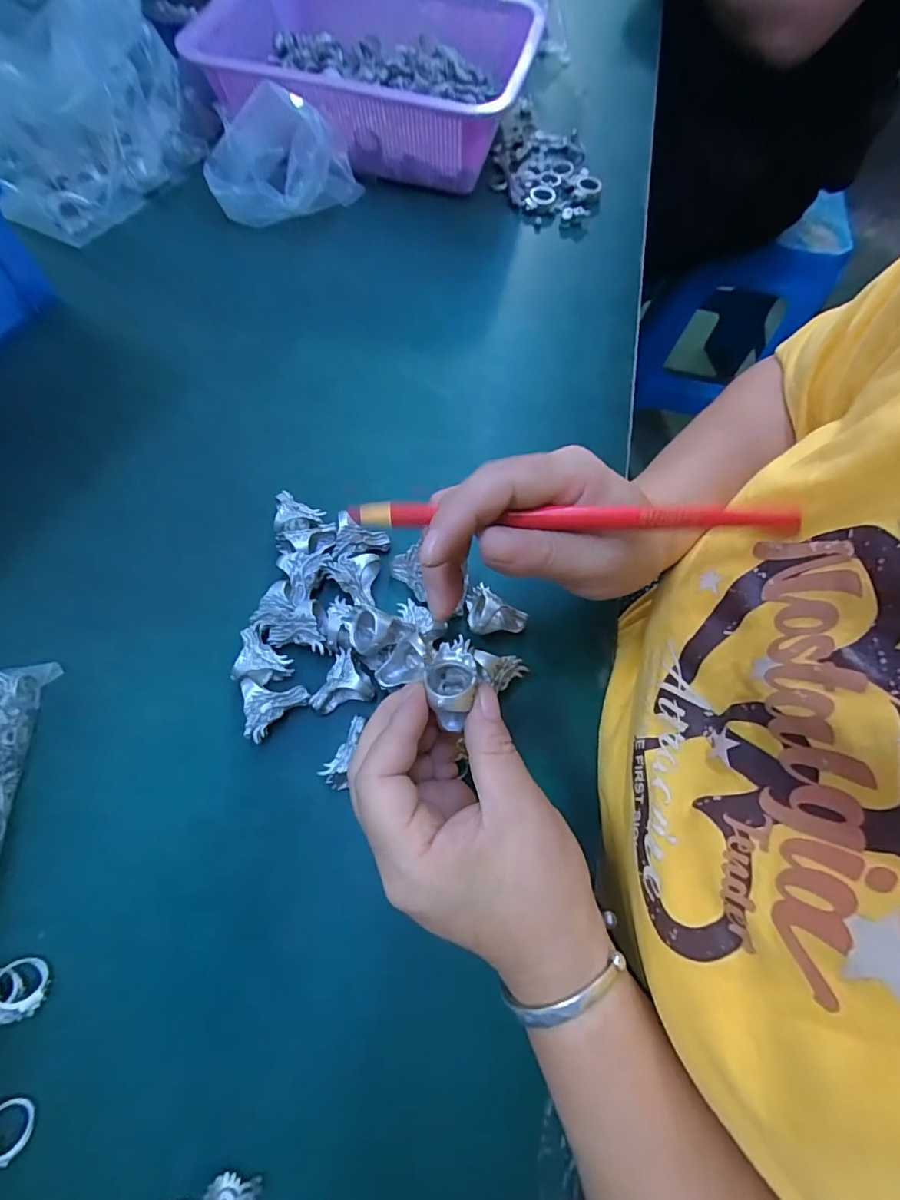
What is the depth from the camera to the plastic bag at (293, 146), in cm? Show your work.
Opposite edges: (263, 81), (345, 206)
Physical size across the line of sight ≈ 13.2 cm
Size in pixels = √((345 − 263)² + (206 − 81)²) = 149 px
Focal length ≈ 490 px
Depth = focal length × physical size ÷ size in pixels = 490 × 13.2 ÷ 149 = 43.4 cm
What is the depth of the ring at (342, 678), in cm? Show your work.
Opposite edges: (350, 650), (314, 710)
Physical size across the line of sight ≈ 4.1 cm
Size in pixels = √((350 − 314)² + (710 − 650)²) = 70 px
Depth = focal length × physical size ÷ size in pixels = 490 × 4.1 ÷ 70 = 28.7 cm
